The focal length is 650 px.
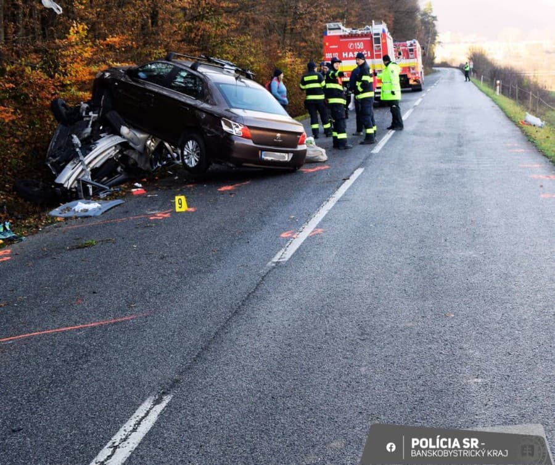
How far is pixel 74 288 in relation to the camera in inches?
242

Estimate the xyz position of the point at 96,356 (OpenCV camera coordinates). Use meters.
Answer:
(-1.26, 0.86, 4.54)

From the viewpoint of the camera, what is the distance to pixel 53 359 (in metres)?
4.55

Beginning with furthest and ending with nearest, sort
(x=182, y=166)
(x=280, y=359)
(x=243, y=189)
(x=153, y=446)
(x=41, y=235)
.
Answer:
(x=182, y=166), (x=243, y=189), (x=41, y=235), (x=280, y=359), (x=153, y=446)

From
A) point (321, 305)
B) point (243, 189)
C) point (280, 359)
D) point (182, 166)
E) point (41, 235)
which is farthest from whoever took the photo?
point (182, 166)

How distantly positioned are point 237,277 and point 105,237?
2.77 m

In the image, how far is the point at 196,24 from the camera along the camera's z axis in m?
21.6

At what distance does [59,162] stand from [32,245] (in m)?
3.27

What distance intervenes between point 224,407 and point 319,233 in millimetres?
4061

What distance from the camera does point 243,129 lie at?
11.1 m

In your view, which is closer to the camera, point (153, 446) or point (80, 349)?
point (153, 446)

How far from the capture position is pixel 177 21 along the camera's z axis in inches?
813

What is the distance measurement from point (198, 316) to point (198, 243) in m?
2.43

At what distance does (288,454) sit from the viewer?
127 inches

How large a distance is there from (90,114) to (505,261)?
8.32m

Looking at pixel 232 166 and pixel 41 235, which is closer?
pixel 41 235

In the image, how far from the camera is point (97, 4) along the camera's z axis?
16.3 meters

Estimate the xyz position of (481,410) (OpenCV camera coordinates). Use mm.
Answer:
(1106, 965, 3535)

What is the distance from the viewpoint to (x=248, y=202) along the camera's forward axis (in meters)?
9.74

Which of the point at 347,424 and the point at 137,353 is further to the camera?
the point at 137,353

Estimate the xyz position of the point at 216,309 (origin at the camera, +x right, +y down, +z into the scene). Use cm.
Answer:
(-49, 62, 529)

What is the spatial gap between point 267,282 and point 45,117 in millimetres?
9092

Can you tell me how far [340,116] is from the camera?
48.4 ft
